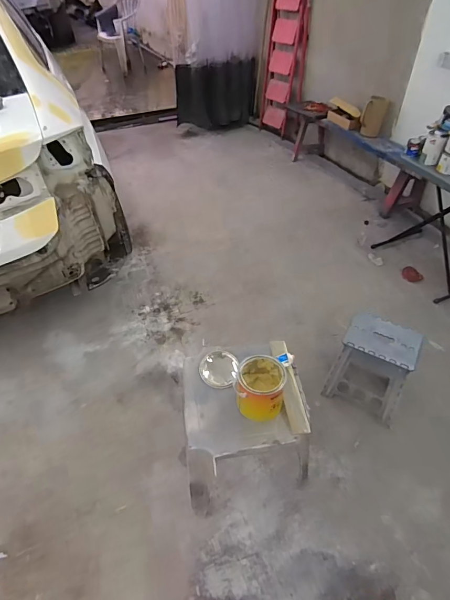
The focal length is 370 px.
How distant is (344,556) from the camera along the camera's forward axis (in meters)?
1.357

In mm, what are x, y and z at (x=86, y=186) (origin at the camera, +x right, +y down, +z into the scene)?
(-616, -504, 1639)

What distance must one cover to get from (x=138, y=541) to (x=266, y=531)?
0.496 m

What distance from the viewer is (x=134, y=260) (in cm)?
263.6

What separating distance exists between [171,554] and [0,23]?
95.15 inches

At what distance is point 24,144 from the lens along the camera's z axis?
130.4 centimetres

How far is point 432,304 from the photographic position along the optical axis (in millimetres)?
2252

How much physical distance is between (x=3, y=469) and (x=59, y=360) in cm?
59.8

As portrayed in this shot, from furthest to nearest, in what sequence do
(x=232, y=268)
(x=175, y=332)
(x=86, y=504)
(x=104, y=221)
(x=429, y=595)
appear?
(x=232, y=268) > (x=175, y=332) > (x=104, y=221) > (x=86, y=504) > (x=429, y=595)

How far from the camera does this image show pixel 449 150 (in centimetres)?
199.6

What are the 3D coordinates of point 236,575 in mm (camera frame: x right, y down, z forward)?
(42, 990, 1323)

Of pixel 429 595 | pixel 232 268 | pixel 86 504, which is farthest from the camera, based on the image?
pixel 232 268

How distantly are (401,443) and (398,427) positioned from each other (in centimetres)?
6.6

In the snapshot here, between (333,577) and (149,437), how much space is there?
0.885 metres

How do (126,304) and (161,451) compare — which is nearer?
(161,451)

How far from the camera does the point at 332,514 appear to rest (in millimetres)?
1432

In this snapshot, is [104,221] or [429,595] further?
[104,221]

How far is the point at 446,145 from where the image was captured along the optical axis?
2001mm

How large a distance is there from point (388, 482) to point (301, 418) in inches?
22.01

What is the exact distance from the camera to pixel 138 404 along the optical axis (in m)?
1.799

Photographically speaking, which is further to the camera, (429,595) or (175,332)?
(175,332)

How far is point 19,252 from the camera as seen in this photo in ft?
4.740

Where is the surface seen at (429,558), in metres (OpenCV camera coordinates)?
(0.750, 0.946, 1.346)
